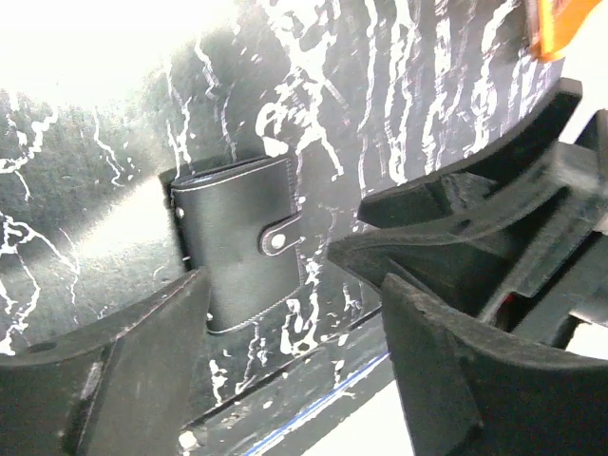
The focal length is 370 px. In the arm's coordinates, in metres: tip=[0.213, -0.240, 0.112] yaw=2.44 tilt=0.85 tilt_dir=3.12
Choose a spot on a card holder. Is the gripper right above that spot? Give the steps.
Card holder: at (237, 214)
Where the gripper would land: (195, 221)
Error right in the image: about 0.026 m
Error up in the image: about 0.000 m
Image right, in the arm's axes = (cos(yaw), sin(yaw)) = (cos(2.44), sin(2.44)) = (-0.764, 0.645)
Image up, in the arm's axes = (-sin(yaw), cos(yaw)) = (-0.645, -0.764)
Move = error right * image right + error up * image up = 0.026 * (-0.764, 0.645) + 0.000 * (-0.645, -0.764) = (-0.020, 0.017) m
Target = tip + move = (0.213, -0.240) + (-0.020, 0.017) = (0.193, -0.223) m
Length of the move = sqrt((-0.020)^2 + 0.017^2) = 0.026 m
Lined up (within 0.02 m)? 0.026 >= 0.02, so no
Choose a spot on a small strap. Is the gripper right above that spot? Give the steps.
Small strap: at (281, 235)
Where the gripper would land: (195, 221)
Error right in the image: about 0.054 m
Error up in the image: about -0.019 m
Image right, in the arm's axes = (cos(yaw), sin(yaw)) = (cos(2.44), sin(2.44)) = (-0.764, 0.645)
Image up, in the arm's axes = (-sin(yaw), cos(yaw)) = (-0.645, -0.764)
Move = error right * image right + error up * image up = 0.054 * (-0.764, 0.645) + (-0.019) * (-0.645, -0.764) = (-0.029, 0.049) m
Target = tip + move = (0.213, -0.240) + (-0.029, 0.049) = (0.184, -0.191) m
Length of the move = sqrt((-0.029)^2 + 0.049^2) = 0.057 m
Lined up (within 0.02 m)? 0.057 >= 0.02, so no
